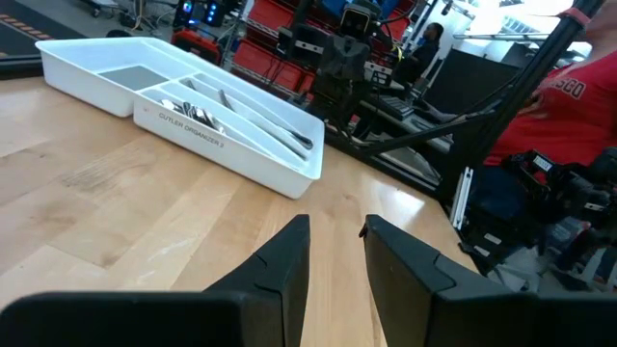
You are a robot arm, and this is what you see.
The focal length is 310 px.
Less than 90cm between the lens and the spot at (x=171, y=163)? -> Yep.
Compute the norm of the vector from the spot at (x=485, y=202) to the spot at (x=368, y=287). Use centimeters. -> 61.6cm.
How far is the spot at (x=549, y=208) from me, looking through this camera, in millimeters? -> 783mm.
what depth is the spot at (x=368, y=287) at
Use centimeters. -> 35.5cm.
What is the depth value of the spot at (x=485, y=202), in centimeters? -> 82.3cm.
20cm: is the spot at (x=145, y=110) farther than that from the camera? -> Yep.
